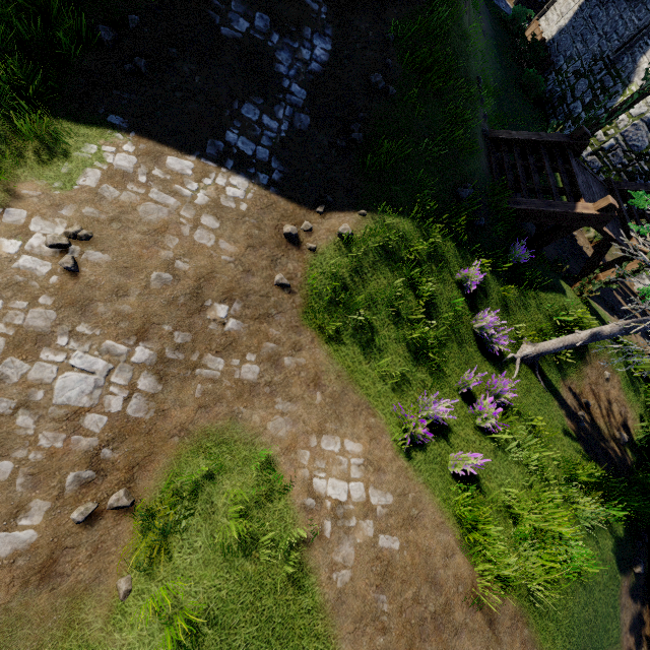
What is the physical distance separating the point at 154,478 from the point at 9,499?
143cm

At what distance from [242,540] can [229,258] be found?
407cm

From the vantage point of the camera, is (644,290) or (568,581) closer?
(644,290)

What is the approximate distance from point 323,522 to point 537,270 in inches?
344

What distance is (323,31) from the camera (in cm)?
687

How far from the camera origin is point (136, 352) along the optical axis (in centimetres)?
451

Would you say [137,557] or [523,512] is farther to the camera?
[523,512]

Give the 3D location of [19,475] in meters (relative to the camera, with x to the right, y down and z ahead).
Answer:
(-3.46, 1.71, 3.69)

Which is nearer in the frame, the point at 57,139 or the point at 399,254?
the point at 57,139

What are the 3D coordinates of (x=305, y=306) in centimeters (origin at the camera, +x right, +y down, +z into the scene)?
(-37, -35, 607)

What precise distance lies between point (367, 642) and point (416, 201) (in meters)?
7.53

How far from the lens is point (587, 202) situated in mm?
9250

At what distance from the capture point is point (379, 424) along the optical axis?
5695mm

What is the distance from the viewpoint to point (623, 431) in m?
9.09

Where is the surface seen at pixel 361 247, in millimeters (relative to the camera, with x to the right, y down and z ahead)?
(732, -1577, 6598)

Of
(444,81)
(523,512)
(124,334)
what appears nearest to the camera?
(124,334)

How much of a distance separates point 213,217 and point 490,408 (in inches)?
250

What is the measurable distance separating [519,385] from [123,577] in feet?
27.2

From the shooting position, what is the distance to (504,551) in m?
5.45

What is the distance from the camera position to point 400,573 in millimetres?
4598

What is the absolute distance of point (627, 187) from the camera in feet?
36.9

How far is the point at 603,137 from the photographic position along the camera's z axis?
54.5 feet

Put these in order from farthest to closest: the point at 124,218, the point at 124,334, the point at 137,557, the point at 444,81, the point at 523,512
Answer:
the point at 444,81 > the point at 523,512 > the point at 124,218 > the point at 124,334 > the point at 137,557
